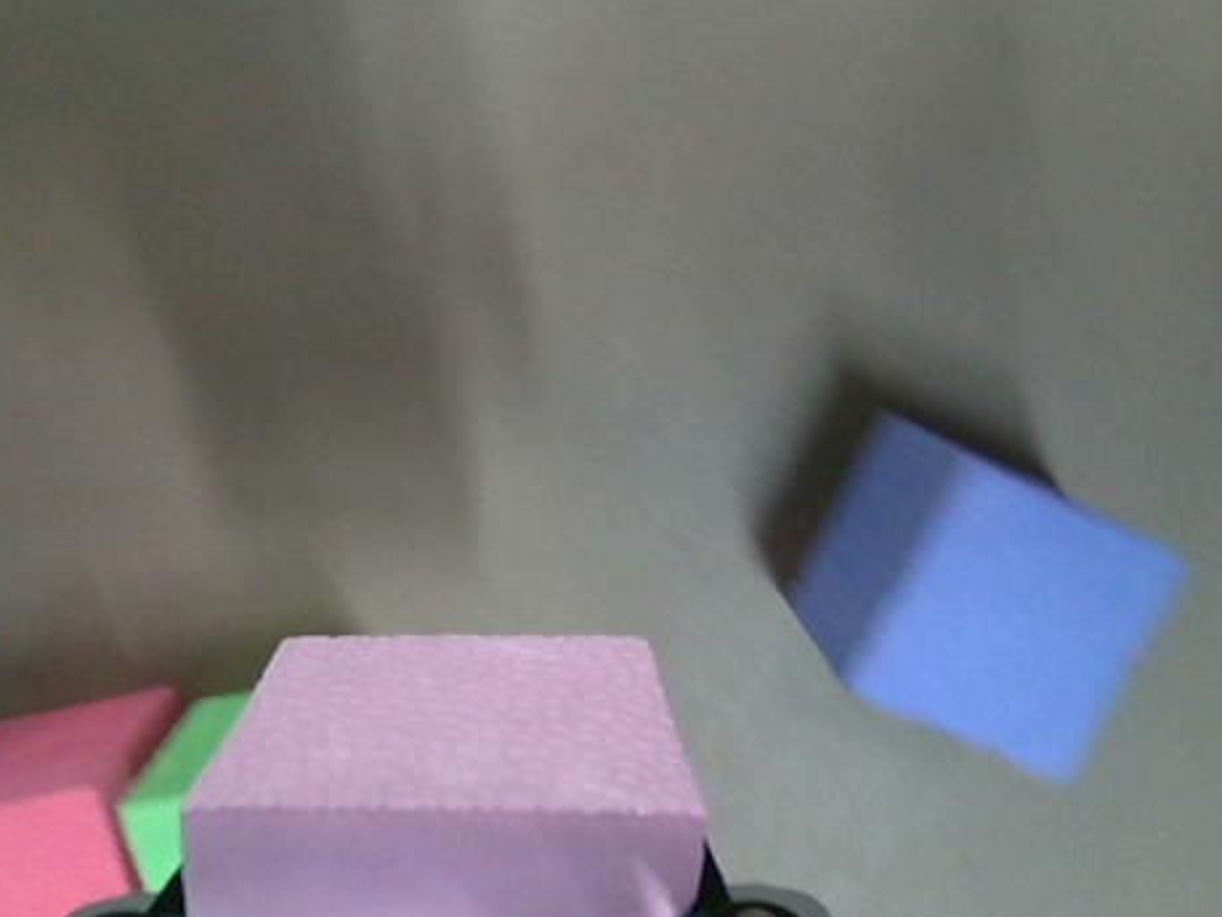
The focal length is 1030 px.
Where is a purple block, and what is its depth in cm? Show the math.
Location: (978, 604)
Edges: (920, 720), (1037, 485)
Size in pixels = √((1037 − 920)² + (720 − 485)²) = 263 px
Actual size ≈ 6.1 cm
Distance = focal length × actual size / size in pixels = 1030 × 6.1 / 263 = 23.9 cm
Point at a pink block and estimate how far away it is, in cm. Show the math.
Location: (447, 830)
Edges: (187, 859), (699, 859)
Size in pixels = 699 − 187 = 512 px
Actual size ≈ 5.8 cm
Distance = focal length × actual size / size in pixels = 1030 × 5.8 / 512 = 11.7 cm
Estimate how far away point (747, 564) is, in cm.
29.6
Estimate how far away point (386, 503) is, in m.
0.293
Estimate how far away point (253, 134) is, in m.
0.276
